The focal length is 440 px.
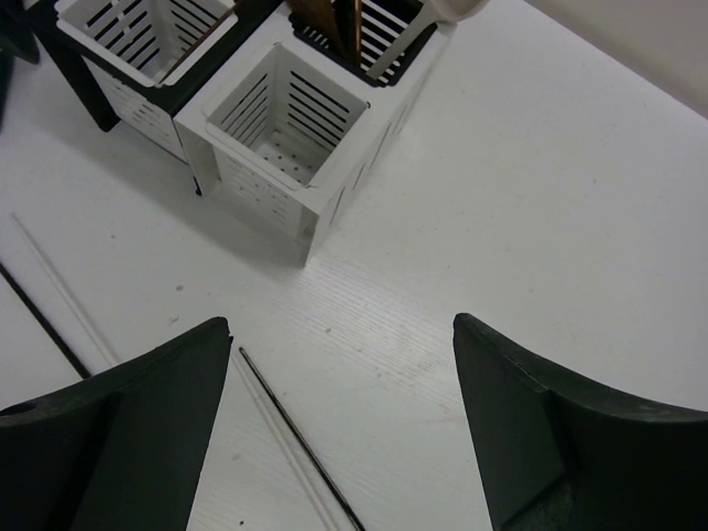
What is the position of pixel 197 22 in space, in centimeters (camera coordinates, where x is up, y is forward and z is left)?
(17.8, 31.4, 11.5)

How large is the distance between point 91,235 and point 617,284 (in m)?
0.498

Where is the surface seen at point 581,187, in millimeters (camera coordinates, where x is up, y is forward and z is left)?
(87, 466, -242)

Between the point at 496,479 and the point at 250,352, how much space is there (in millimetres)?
283

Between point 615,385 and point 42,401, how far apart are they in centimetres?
46.7

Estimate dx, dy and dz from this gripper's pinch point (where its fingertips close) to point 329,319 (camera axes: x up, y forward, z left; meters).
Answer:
(-0.025, 0.231, 0.018)

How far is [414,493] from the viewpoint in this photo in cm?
36.0

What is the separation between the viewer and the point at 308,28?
0.304 metres

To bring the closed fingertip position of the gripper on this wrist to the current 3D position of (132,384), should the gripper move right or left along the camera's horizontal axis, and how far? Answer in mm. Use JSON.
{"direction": "left", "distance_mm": 40}

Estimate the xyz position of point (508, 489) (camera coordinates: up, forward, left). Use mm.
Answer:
(-49, 96, -34)

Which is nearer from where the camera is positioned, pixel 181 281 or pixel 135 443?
pixel 135 443

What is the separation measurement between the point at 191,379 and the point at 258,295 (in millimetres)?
262

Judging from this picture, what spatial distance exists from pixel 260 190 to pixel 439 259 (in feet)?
0.623

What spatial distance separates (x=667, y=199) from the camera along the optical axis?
1.594ft

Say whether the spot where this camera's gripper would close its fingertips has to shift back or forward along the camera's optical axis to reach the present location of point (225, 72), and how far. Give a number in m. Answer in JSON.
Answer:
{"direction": "forward", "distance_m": 0.124}

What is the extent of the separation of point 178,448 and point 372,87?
252mm

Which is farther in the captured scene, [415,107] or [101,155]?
[415,107]

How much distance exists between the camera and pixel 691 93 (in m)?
0.526

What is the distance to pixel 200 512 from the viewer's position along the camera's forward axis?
12.87 inches

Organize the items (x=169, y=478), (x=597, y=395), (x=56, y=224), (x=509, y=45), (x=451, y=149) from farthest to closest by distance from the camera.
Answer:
(x=509, y=45)
(x=451, y=149)
(x=56, y=224)
(x=169, y=478)
(x=597, y=395)

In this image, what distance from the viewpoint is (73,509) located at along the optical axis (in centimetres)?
6.8

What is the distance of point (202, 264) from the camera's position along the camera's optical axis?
369 millimetres

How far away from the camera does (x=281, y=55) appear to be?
29.4cm

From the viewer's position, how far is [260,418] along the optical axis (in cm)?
35.0

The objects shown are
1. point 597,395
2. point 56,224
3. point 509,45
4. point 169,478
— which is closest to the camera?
point 597,395

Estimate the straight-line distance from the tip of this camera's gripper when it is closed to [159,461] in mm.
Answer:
70

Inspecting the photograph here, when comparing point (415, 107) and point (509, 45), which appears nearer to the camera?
point (415, 107)
